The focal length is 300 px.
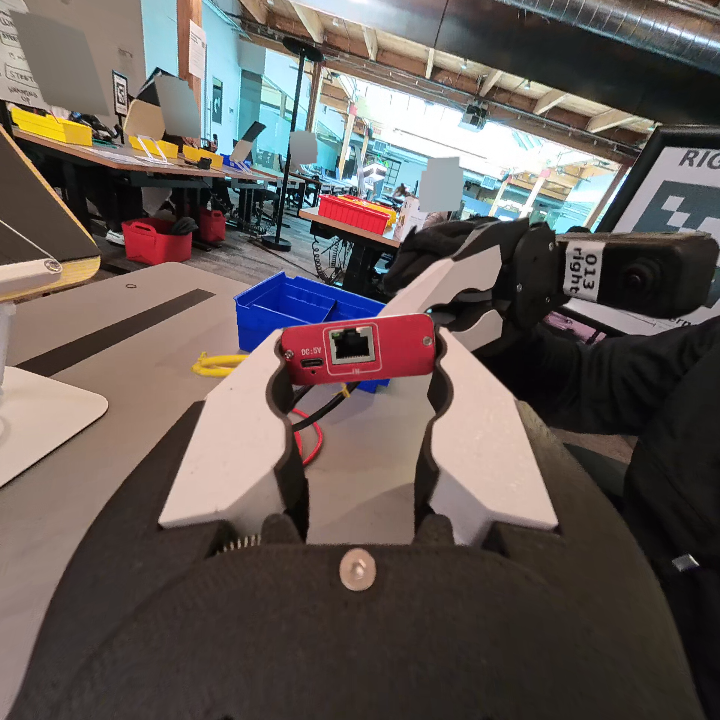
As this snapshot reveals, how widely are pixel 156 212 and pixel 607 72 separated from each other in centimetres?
485.9

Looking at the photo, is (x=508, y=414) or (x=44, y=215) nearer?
(x=508, y=414)

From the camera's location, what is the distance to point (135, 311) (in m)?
0.57

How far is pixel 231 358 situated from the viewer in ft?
1.50

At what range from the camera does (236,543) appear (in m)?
0.07

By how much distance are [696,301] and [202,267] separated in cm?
303.1

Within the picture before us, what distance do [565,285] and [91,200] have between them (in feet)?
9.87

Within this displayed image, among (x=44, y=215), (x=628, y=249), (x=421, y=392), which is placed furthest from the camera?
(x=421, y=392)

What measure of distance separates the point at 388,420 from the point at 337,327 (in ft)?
1.36

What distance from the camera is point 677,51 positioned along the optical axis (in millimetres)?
2632

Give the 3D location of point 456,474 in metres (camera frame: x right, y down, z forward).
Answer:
(0.022, 0.026, 0.068)

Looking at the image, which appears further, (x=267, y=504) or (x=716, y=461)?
(x=716, y=461)

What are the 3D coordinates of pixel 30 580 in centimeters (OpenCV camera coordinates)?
(-25.4, 17.0, 23.3)

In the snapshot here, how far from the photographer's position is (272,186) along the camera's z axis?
4.60 metres

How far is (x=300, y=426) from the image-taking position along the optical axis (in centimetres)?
27.9

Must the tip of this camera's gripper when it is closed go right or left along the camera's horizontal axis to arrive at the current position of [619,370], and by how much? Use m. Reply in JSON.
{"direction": "right", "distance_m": 0.324}

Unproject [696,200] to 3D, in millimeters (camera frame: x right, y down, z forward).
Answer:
(505, -240, 453)

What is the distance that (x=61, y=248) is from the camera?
313 mm

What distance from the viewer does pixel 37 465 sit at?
0.30m

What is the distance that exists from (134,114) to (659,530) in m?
2.99

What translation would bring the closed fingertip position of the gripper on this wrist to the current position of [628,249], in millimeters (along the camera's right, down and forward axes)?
(158, -49, 26)

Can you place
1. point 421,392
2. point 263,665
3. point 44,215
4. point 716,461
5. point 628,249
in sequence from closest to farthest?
point 263,665, point 628,249, point 716,461, point 44,215, point 421,392

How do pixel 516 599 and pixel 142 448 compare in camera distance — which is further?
pixel 142 448

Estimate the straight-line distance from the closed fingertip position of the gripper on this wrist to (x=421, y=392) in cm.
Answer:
48.2

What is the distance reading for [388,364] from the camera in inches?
4.41

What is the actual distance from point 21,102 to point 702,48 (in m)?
4.75

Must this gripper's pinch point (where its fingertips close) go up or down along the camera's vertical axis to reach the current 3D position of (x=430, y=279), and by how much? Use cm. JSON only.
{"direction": "up", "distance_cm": 3.2}
